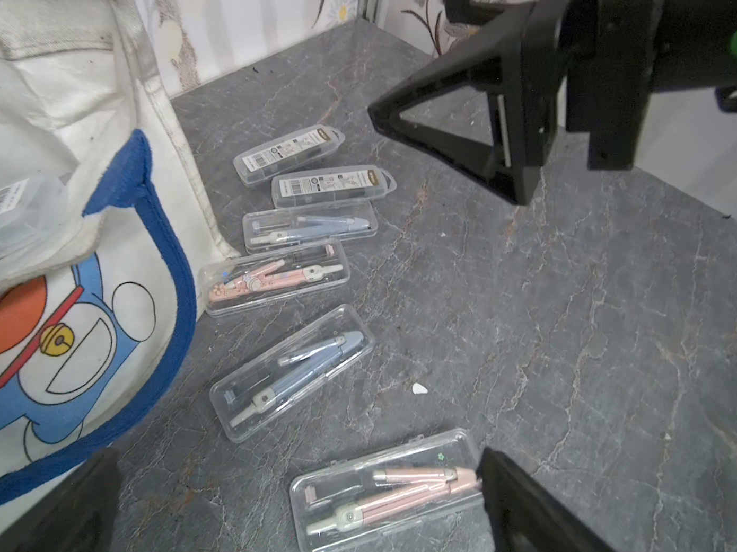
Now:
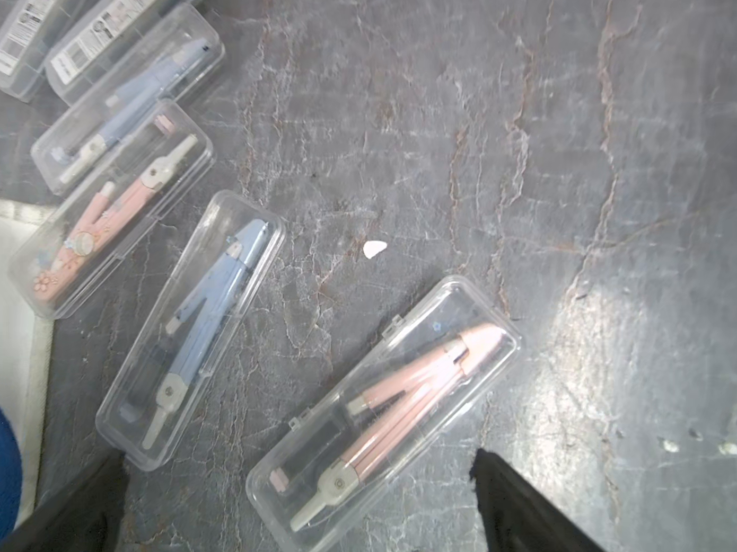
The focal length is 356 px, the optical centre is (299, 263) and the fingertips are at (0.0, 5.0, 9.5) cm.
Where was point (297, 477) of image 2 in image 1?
[322, 500]
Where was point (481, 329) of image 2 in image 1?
[469, 471]
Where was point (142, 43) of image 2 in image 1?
[333, 203]
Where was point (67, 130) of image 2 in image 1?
[267, 217]
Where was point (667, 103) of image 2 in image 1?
[607, 407]
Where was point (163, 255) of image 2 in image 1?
[289, 317]
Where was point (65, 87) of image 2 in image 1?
[281, 197]
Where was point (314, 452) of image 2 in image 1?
[339, 489]
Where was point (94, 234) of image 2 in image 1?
[262, 282]
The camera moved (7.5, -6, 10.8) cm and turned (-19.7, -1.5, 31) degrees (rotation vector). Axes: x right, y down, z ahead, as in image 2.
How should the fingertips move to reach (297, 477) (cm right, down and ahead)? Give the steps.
In image 1: (322, 500)
Lens distortion: small
Without the rotation = (322, 500) rotated by (19.7, 1.5, -31) degrees = (401, 317)
Parallax in y = 317 - 477 = -160 px
Pixels from centre = 317 - 263 = 54 px
Depth = (focal length × move down - pixels from centre × move ahead) / parallax = (356 × (-6) - 54 × 10.8) / (-160) = (-2136 - 583.2) / (-160) = -2719.2 / (-160) = 17.0 cm
Right of the camera ≈ -0.1 cm
Down from the camera ≈ 9.6 cm
Offset = (right, down, depth) - fingertips = (-0.1, 9.6, 17.0) - (0.0, 5.0, 9.5) = (-0.1, 4.6, 7.5) cm
Between the fingers? no
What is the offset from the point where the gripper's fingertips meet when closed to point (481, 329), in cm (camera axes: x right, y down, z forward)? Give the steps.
In image 1: (469, 471)
Lens distortion: small, but non-square pixels can throw off triangulation
Depth by eye ≈ 16.8 cm
Right of the camera ≈ 8.6 cm
Down from the camera ≈ 2.9 cm
Offset = (right, down, depth) - fingertips = (8.6, 2.9, 16.8) - (0.0, 5.0, 9.5) = (8.6, -2.1, 7.3) cm
Between the fingers? no
